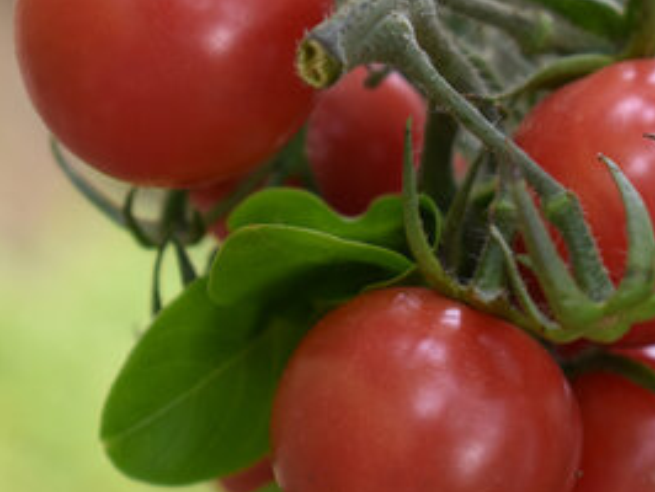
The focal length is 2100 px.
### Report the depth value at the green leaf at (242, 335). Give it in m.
0.213 m

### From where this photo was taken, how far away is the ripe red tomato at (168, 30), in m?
0.196 m

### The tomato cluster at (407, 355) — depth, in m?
0.194 m

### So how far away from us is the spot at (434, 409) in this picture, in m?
0.193 m

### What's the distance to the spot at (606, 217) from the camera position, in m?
0.199 m

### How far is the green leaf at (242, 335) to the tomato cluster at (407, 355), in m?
0.026 m

